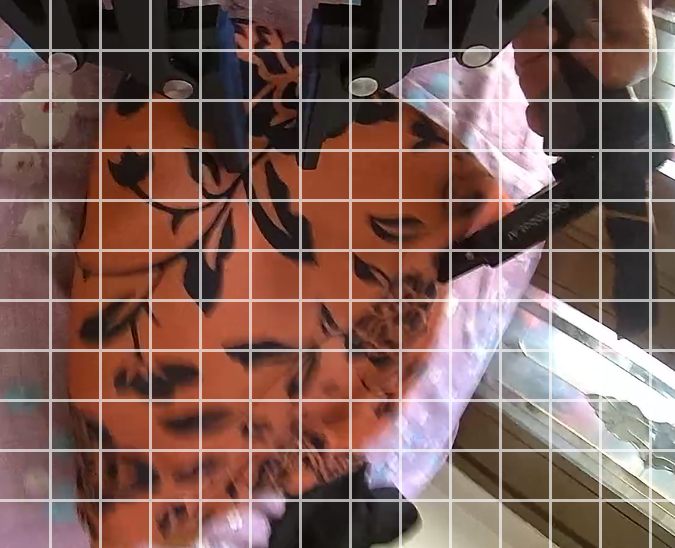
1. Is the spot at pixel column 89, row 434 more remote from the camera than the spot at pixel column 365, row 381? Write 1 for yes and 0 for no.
0
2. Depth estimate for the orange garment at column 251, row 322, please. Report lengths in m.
about 0.145m
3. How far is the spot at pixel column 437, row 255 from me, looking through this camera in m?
about 0.207m
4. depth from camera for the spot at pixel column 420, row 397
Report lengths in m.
about 0.474m
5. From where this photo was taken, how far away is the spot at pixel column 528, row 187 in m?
about 0.410m
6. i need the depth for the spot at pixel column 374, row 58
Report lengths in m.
about 0.069m
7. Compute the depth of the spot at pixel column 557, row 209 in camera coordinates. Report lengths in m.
about 0.155m
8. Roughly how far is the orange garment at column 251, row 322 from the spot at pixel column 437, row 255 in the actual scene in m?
about 0.113m
